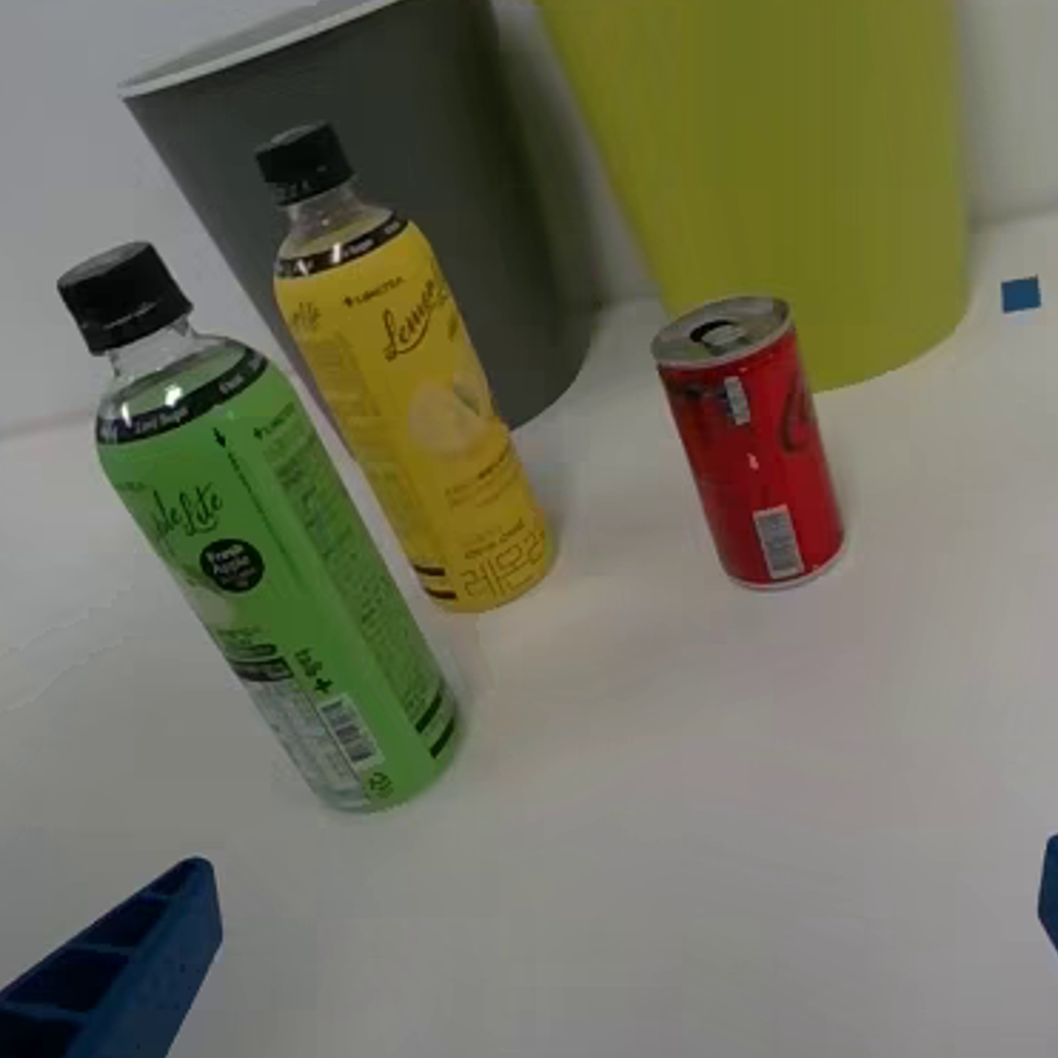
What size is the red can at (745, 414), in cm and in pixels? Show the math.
Physical span ≈ 11.3 cm
Opposite edges: (713, 302), (793, 582)
Apparent span = √((793 - 713)² + (582 - 302)²) = 291 px
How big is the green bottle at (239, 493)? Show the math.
Physical span ≈ 20.6 cm
Opposite edges: (89, 261), (427, 784)
Apparent span = √((427 - 89)² + (784 - 261)²) = 623 px
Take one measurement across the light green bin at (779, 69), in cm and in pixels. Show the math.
Physical span ≈ 16.7 cm
Opposite edges: (613, 179), (957, 65)
Apparent span = √((957 - 613)² + (179 - 65)²) = 362 px
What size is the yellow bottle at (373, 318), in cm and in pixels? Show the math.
Physical span ≈ 20.5 cm
Opposite edges: (291, 133), (499, 602)
Apparent span = √((499 - 291)² + (602 - 133)²) = 513 px
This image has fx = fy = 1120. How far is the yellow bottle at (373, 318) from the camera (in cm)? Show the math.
Distance = focal length · physical span / apparent span = 1120 · 20.5 / 513 = 44.8 cm
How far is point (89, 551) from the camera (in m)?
0.68
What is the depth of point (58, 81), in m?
0.72
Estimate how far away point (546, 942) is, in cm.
34.1
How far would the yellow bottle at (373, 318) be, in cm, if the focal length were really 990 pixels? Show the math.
Distance = focal length · physical span / apparent span = 990 · 20.5 / 513 = 39.6 cm
